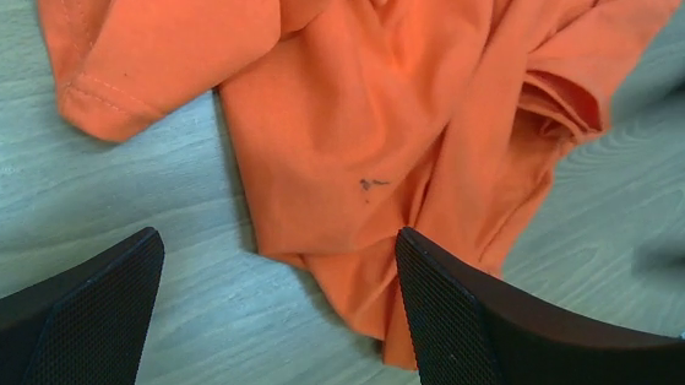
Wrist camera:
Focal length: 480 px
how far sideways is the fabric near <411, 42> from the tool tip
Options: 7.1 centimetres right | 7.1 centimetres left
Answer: 7.1 centimetres right
